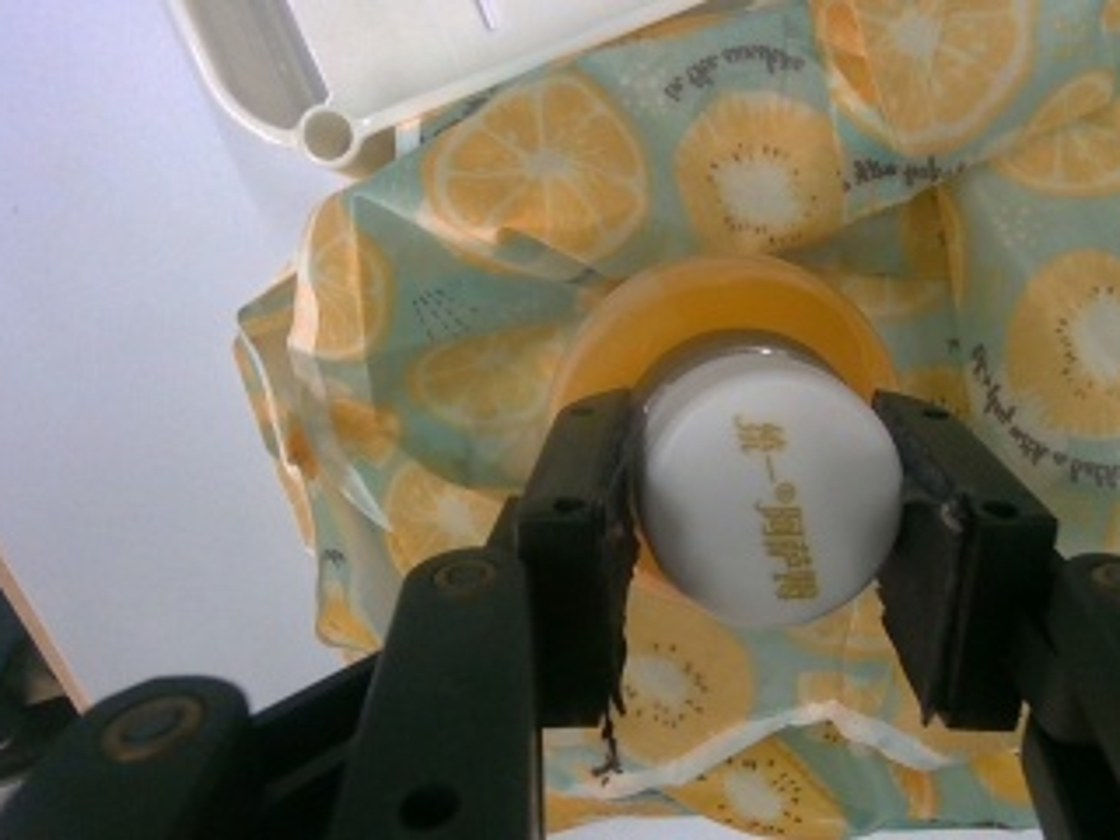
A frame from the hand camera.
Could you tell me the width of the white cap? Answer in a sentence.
The span of the white cap from edge to edge is 30 millimetres.
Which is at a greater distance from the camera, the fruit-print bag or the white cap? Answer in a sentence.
Measured from the camera, the farther of the fruit-print bag and the white cap is the fruit-print bag.
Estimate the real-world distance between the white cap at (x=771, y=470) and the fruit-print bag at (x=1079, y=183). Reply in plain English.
Straight-line distance, the white cap at (x=771, y=470) to the fruit-print bag at (x=1079, y=183): 155 millimetres.
